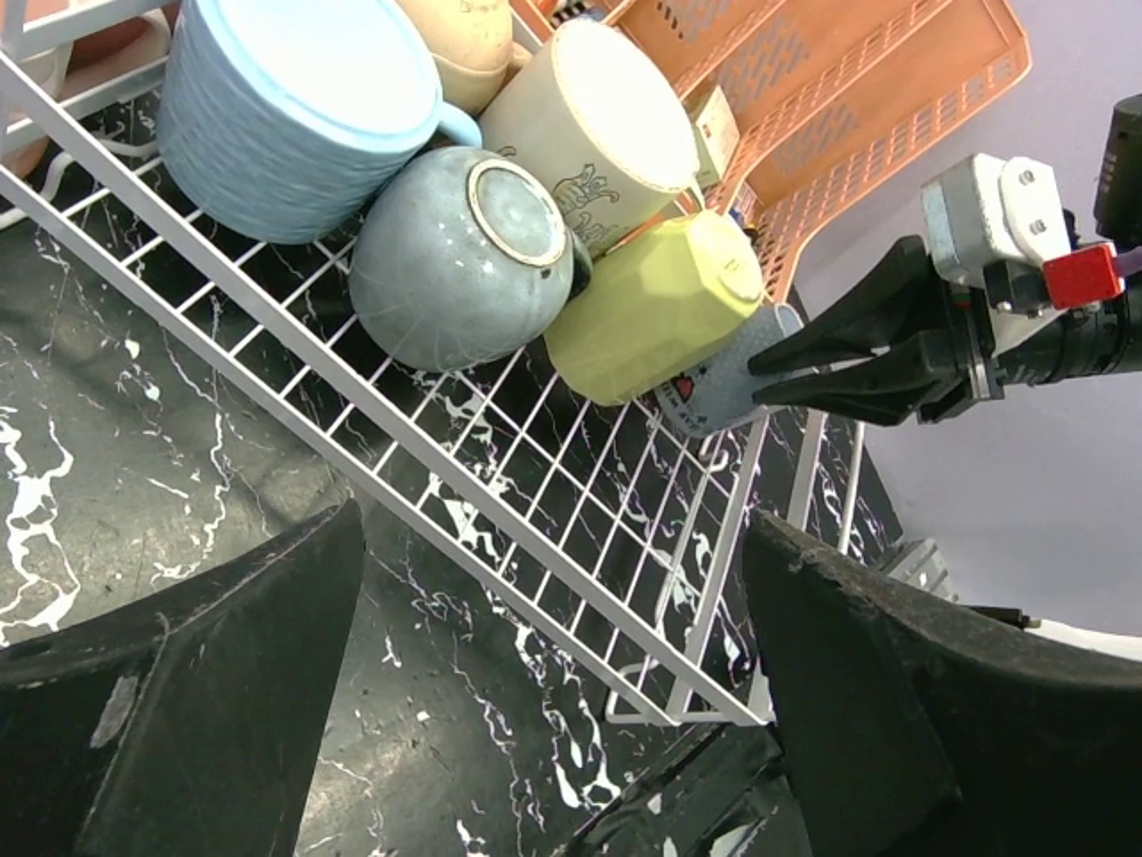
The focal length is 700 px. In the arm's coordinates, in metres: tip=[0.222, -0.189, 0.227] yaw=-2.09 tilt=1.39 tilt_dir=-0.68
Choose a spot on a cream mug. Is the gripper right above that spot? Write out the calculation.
Cream mug: at (589, 116)
Where the gripper would land: (228, 646)
Gap right in the picture ≈ 0.065 m
Gap up in the picture ≈ 0.225 m
Picture right, in the arm's axes = (cos(yaw), sin(yaw)) = (cos(-2.09), sin(-2.09)) = (-0.496, -0.868)
Picture up, in the arm's axes = (-sin(yaw), cos(yaw)) = (0.868, -0.496)
Move = gap right × picture right + gap up × picture up = 0.065 × (-0.496, -0.868) + 0.225 × (0.868, -0.496) = (0.163, -0.168) m
New position = tip + move = (0.222, -0.189) + (0.163, -0.168) = (0.385, -0.357) m
Length of the move = √(0.163² + (-0.168)²) = 0.234 m
Lined up (within 0.02 m)? 0.234 ≥ 0.02, so no
